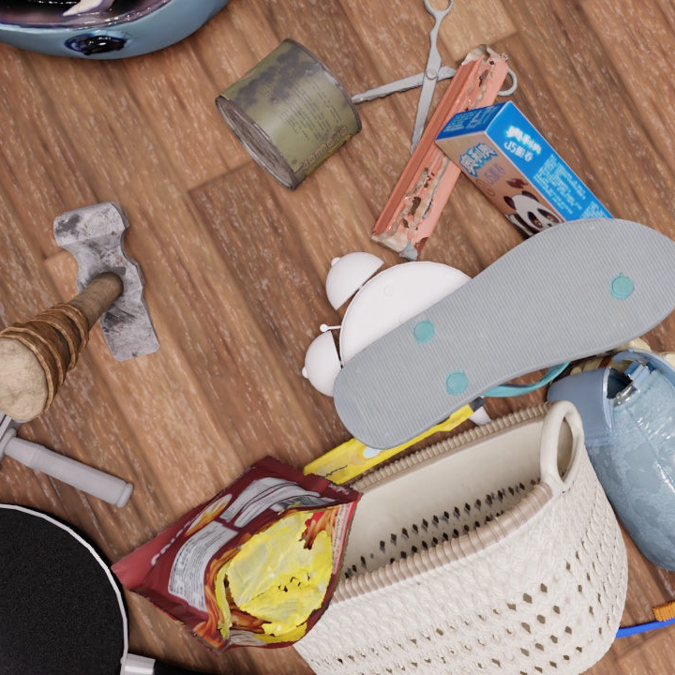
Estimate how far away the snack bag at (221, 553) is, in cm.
56.4
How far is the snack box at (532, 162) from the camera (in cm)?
65.9
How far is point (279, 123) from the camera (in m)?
0.630
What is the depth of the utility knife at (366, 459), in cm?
63.9
